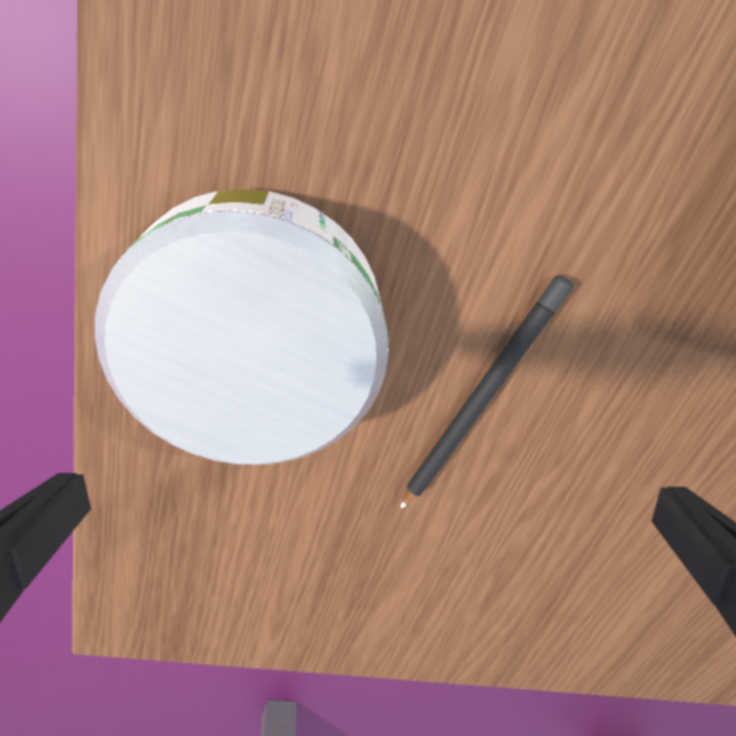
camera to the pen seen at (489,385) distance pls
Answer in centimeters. ~19.8 cm
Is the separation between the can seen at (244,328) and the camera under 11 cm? No
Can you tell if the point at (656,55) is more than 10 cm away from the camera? Yes
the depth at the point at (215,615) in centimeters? ~26.6 cm
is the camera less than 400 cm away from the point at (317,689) Yes
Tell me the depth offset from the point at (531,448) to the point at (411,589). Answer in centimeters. ~4.2 cm
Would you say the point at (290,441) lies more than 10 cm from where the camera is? Yes
